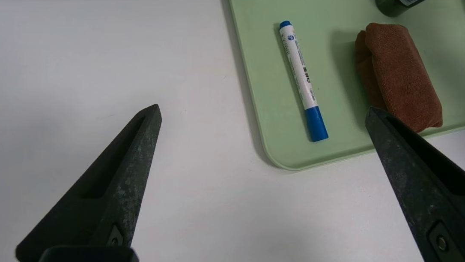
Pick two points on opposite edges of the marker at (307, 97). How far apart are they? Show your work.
Actual span ~ 14.3 cm
Edge pixels: (284, 21), (320, 140)
Apparent span = sqrt((320 - 284)**2 + (140 - 21)**2) = 124 px
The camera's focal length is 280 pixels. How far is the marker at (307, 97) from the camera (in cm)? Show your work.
Distance = focal length * actual span / apparent span = 280 * 14.3 / 124 = 32.3 cm
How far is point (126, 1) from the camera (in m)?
0.297
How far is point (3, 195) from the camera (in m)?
0.235
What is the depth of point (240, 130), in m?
0.299
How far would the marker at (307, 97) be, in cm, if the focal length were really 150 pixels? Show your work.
Distance = focal length * actual span / apparent span = 150 * 14.3 / 124 = 17.3 cm
